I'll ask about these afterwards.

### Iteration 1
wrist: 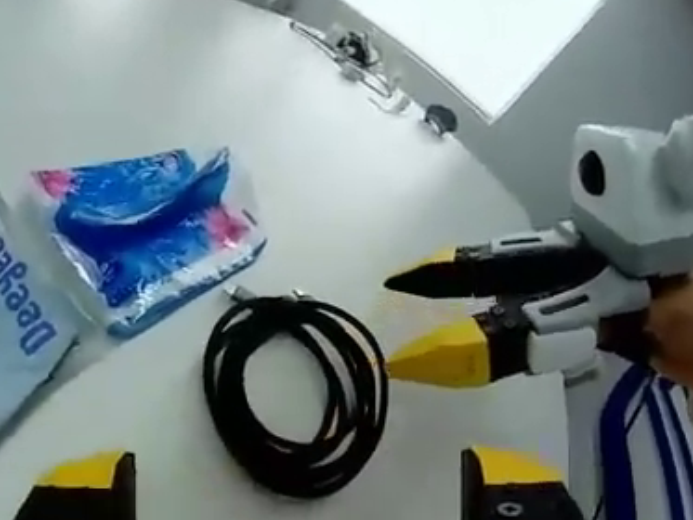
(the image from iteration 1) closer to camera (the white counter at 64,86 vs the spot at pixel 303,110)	The white counter at 64,86.

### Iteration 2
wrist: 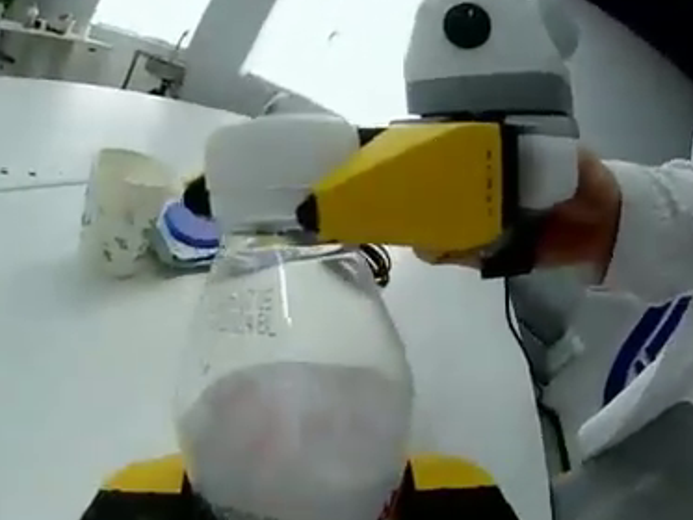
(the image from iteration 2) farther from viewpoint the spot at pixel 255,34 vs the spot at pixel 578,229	The spot at pixel 255,34.
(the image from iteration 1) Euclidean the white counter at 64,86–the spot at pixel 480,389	45.5 cm.
